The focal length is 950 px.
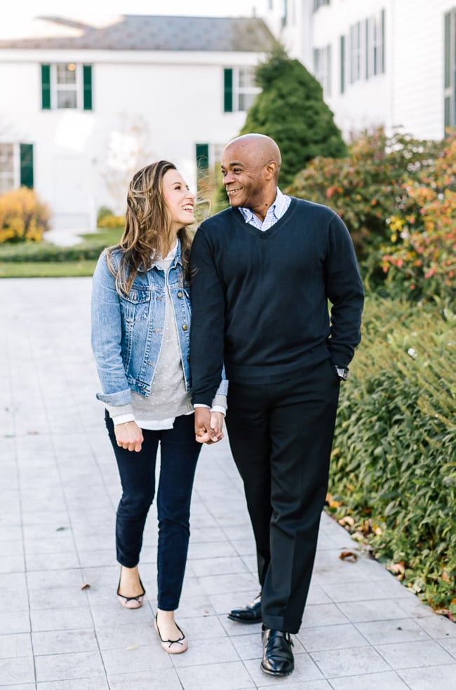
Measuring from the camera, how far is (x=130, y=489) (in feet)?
12.3

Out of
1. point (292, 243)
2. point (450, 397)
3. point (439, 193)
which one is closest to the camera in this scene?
point (292, 243)

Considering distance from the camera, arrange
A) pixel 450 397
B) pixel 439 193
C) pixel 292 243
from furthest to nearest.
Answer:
pixel 439 193 > pixel 450 397 > pixel 292 243

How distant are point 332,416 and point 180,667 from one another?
1094 mm

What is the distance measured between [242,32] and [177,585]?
96.4 feet

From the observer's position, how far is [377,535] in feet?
15.9

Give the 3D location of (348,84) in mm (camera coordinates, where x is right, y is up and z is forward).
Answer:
(2659, 5760, 21078)

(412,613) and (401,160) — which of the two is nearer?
(412,613)

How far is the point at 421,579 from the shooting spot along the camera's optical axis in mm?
4266

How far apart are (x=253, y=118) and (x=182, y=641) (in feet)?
28.3

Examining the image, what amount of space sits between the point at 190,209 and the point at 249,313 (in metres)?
0.46

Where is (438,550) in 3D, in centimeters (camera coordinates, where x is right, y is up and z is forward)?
(91, -89, 411)

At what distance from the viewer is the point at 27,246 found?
20578 mm

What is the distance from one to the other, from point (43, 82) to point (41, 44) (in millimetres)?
1245

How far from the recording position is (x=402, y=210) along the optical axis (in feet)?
28.3

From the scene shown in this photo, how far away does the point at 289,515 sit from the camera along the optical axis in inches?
141

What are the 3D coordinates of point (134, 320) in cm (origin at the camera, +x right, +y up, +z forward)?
(-35, 9, 355)

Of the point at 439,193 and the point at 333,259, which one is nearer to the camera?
the point at 333,259

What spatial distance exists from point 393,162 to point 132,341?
5.95m

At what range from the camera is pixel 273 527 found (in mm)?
3639

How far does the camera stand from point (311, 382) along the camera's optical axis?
139 inches

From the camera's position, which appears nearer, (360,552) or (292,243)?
(292,243)

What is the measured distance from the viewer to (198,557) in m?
4.71
